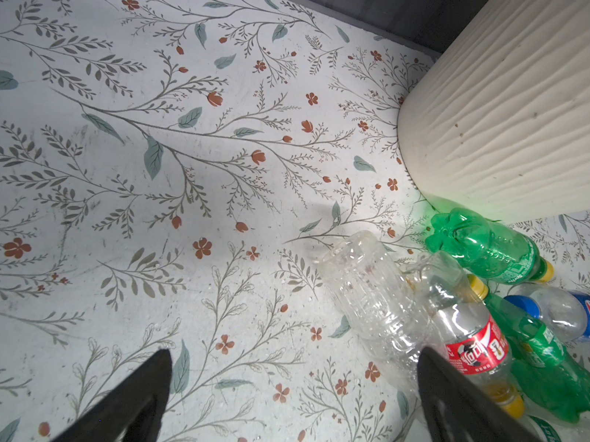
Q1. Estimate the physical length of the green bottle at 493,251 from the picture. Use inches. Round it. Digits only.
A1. 6

